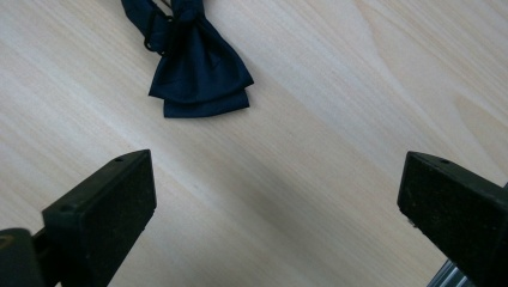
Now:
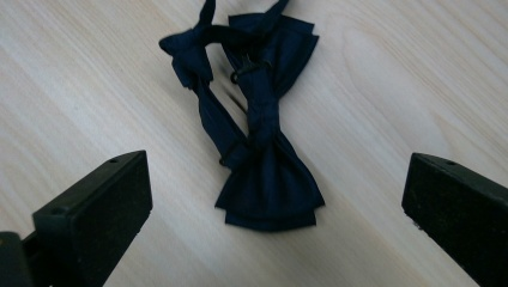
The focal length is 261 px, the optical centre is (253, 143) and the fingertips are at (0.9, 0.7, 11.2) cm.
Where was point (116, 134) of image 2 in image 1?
[45, 43]
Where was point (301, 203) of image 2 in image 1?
[231, 85]
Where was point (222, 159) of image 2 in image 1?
[146, 41]
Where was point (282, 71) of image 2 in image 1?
out of view
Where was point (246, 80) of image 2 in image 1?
out of view
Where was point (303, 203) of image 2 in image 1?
[233, 85]
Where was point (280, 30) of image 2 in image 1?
out of view
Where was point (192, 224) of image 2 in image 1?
[134, 123]
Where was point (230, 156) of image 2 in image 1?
[153, 33]
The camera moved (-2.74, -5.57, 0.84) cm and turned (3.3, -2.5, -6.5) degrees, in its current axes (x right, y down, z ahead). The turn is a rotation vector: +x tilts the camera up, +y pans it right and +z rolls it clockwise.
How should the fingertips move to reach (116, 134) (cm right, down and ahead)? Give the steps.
Match in image 1: (45, 43)
Lens distortion: small
Without the rotation = (45, 43) rotated by (-3.3, 2.5, 6.5) degrees = (78, 42)
Parallax in y = 42 - 134 = -92 px
Pixels from centre = 42 - 143 = -101 px
Depth = (focal length * move down - pixels from centre * move ahead) / parallax = (261 * (-5.57) - (-101) * 0.84) / (-92) = (-1453.77 - (-84.84)) / (-92) = -1368.93 / (-92) = 14.9 cm
Right of the camera = (x - centre x) * depth / focal length = (116 - 253) * 14.9 / 261 = -7.8 cm
Down from the camera = (y - centre y) * depth / focal length = (134 - 143) * 14.9 / 261 = -0.5 cm
From the fingertips = (right, down, depth) - fingertips = (-7.8, -0.5, 14.9) - (0.9, 0.7, 11.2) = (-8.7, -1.2, 3.7) cm
Would the fingertips close on that exact spot? no
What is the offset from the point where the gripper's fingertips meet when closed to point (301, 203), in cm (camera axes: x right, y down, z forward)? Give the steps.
Match in image 1: (231, 85)
Lens distortion: small
Without the rotation = (231, 85) rotated by (-3.3, 2.5, 6.5) degrees = (248, 99)
Parallax in y = 99 - 203 = -104 px
Pixels from centre = 99 - 143 = -44 px
Depth = (focal length * move down - pixels from centre * move ahead) / parallax = (261 * (-5.57) - (-44) * 0.84) / (-104) = (-1453.77 - (-36.96)) / (-104) = -1416.81 / (-104) = 13.6 cm
Right of the camera = (x - centre x) * depth / focal length = (301 - 253) * 13.6 / 261 = 2.5 cm
Down from the camera = (y - centre y) * depth / focal length = (203 - 143) * 13.6 / 261 = 3.1 cm
From the fingertips = (right, down, depth) - fingertips = (2.5, 3.1, 13.6) - (0.9, 0.7, 11.2) = (1.6, 2.4, 2.4) cm
Would the fingertips close on that exact spot? no
